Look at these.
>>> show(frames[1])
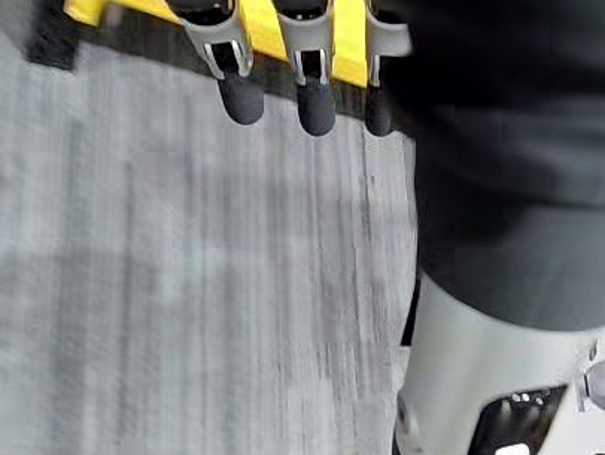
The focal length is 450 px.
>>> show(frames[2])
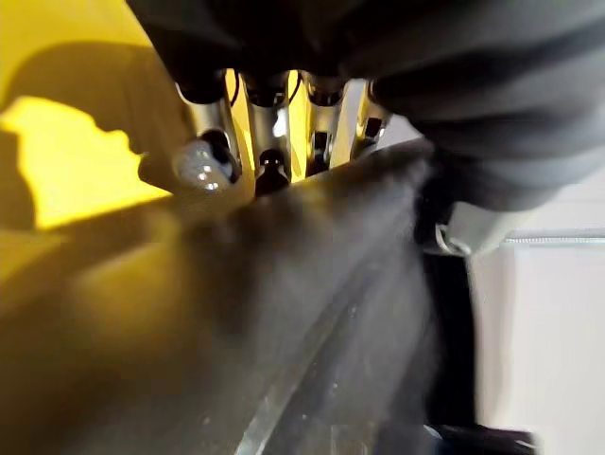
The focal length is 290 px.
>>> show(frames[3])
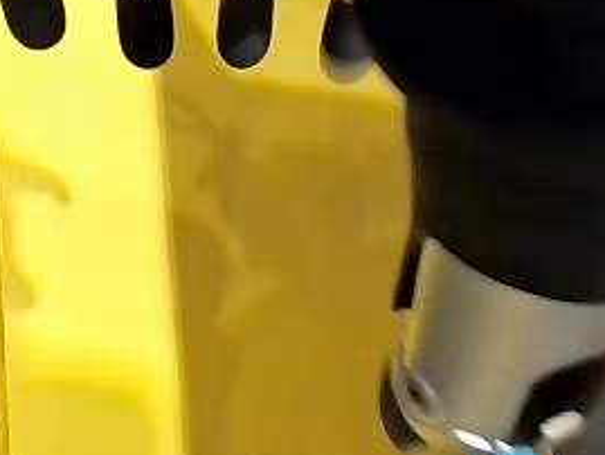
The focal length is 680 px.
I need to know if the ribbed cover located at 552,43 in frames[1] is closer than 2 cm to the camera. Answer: No.
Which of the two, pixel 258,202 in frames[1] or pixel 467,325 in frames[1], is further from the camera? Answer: pixel 258,202 in frames[1]
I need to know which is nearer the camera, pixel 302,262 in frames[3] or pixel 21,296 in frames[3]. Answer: pixel 21,296 in frames[3]
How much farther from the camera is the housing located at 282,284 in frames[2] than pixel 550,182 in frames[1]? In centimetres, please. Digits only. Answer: 2.1
